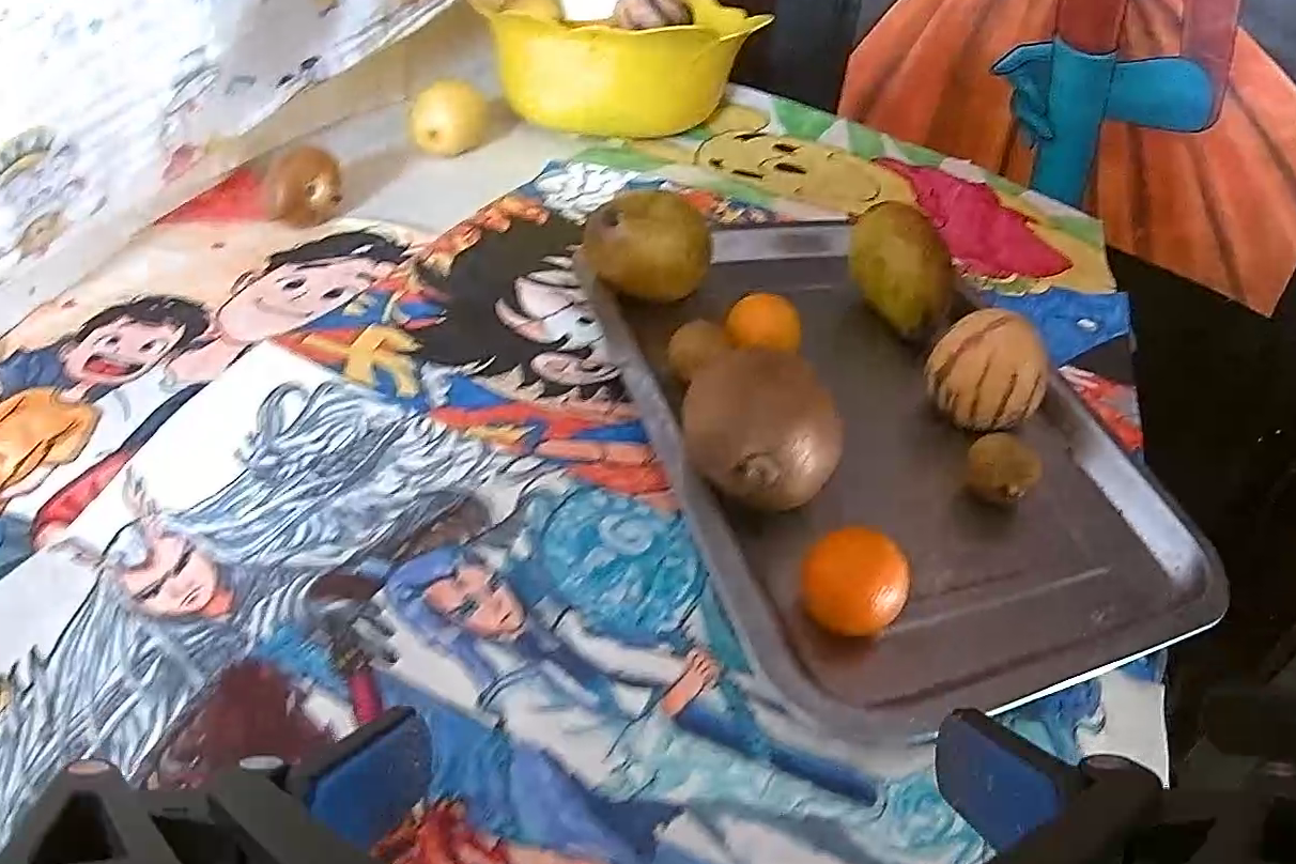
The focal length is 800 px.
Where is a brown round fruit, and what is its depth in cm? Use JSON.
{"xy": [762, 430], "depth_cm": 24.9}
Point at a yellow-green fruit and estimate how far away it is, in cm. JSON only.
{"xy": [899, 261], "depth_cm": 35.3}
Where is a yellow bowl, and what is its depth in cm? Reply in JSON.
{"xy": [590, 77], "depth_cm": 46.5}
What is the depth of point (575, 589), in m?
0.241
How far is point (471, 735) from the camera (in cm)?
19.8
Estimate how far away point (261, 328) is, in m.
0.322
